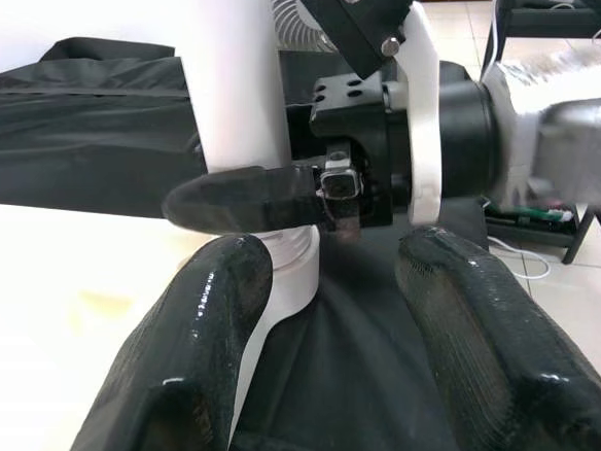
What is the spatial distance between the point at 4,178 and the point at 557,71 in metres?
0.38

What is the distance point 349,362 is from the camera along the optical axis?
20.0 cm

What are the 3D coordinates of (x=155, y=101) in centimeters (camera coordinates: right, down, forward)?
(-15.6, -13.4, 44.4)

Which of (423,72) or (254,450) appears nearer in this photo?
(423,72)

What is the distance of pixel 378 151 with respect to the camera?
0.495ft

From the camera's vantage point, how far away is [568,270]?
1035 mm

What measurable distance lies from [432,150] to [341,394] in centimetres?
11.4

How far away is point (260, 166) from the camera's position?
0.17m

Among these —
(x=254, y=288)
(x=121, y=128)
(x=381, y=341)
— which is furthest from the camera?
(x=121, y=128)

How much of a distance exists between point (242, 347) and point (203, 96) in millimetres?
112

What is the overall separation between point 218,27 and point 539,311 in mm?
136

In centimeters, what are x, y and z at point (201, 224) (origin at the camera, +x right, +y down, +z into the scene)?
(-4.1, 0.0, 17.2)

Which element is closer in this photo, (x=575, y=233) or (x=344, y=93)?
(x=344, y=93)

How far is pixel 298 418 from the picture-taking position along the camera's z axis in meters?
0.18

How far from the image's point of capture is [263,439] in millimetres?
176

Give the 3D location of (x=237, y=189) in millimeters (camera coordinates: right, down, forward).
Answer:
(-25, -14, 163)

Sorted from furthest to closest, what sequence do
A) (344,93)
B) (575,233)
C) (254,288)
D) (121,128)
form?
(575,233), (121,128), (344,93), (254,288)

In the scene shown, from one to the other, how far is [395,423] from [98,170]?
0.29 m

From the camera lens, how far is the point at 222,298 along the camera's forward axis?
2.79 inches

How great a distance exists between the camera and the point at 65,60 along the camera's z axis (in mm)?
558

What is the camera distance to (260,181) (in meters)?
0.16

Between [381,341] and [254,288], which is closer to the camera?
[254,288]

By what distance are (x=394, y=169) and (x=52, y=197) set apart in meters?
0.27
